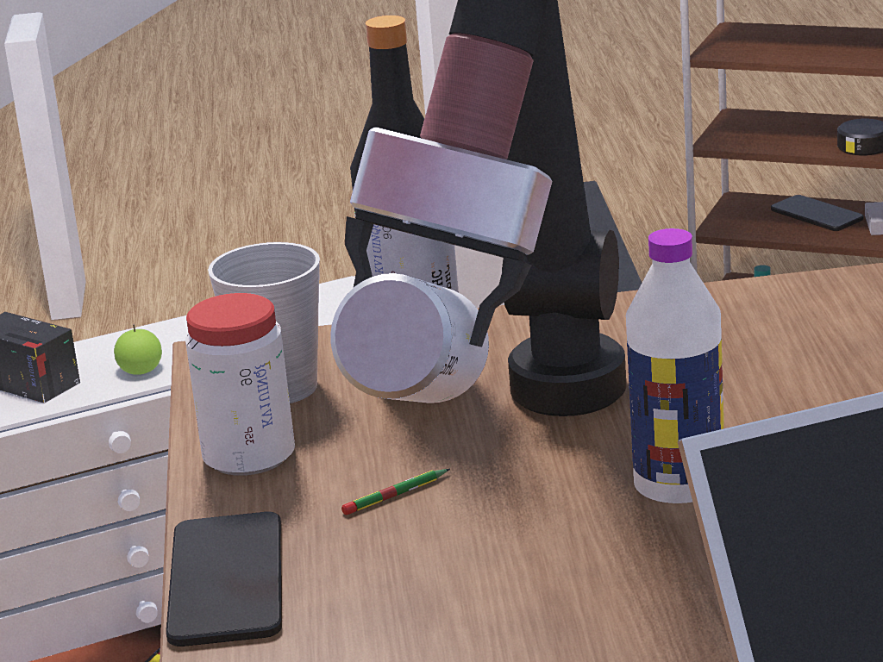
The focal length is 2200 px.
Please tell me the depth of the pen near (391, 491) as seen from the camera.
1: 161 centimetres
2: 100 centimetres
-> 1
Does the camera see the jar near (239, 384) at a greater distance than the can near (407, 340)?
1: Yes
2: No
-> 1
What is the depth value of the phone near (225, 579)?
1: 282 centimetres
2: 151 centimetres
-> 2
